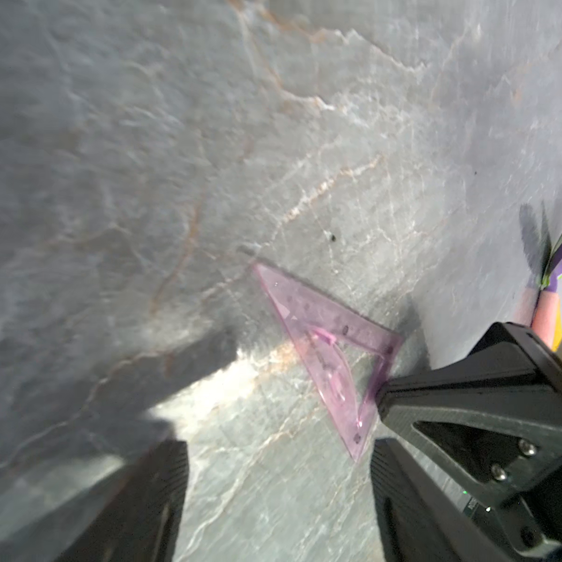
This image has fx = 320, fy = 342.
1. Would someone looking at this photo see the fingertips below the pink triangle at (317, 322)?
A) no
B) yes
B)
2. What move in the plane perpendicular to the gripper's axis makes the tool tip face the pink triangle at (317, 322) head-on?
right by 1.8 centimetres; up by 1.4 centimetres
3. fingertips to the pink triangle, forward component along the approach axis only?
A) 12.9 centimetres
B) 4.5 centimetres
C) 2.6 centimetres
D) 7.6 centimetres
B)
